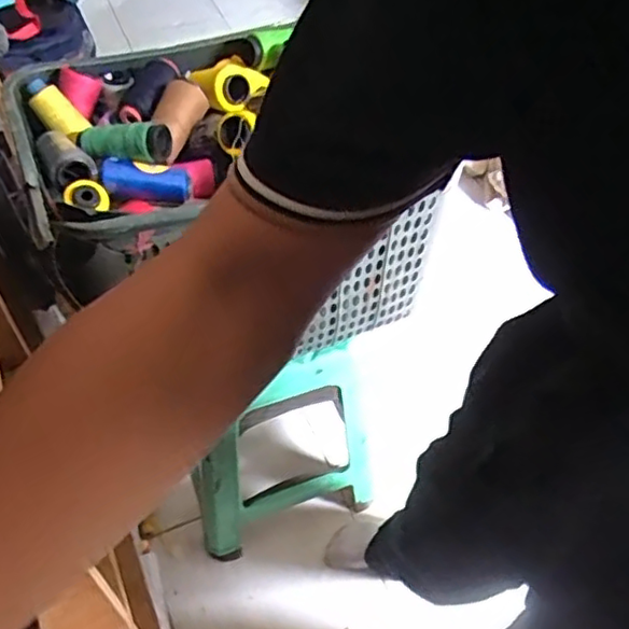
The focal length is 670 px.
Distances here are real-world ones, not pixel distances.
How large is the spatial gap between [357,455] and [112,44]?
207.4cm

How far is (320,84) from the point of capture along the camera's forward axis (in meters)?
0.286

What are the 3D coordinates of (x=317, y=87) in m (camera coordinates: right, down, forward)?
(0.001, -0.096, 0.285)

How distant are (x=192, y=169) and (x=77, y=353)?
64.0 centimetres

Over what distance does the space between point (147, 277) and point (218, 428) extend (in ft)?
0.228

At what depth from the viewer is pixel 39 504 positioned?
0.242 m

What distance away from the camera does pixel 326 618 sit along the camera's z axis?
1.231m

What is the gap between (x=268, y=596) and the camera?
4.093 feet

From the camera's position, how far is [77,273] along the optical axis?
2.432 ft

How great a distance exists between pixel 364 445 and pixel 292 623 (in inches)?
14.19

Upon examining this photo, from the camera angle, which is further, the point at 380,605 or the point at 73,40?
the point at 73,40

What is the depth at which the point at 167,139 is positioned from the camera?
82.8 cm

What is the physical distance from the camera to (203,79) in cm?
92.7

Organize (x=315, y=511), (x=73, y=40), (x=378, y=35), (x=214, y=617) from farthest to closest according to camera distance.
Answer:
1. (x=73, y=40)
2. (x=315, y=511)
3. (x=214, y=617)
4. (x=378, y=35)

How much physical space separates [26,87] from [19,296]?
0.295 m

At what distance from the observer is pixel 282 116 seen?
0.283 meters

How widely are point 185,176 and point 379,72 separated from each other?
23.15 inches

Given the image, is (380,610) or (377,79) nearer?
(377,79)

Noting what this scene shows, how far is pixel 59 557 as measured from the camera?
0.245 meters

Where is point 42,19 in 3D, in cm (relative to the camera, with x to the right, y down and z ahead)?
(-63.8, -69.1, 157.4)

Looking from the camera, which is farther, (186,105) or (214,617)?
(214,617)

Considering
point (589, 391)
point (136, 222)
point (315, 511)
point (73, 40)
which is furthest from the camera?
point (73, 40)

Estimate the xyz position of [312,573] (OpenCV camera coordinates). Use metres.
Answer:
(-0.003, 0.492, 1.274)
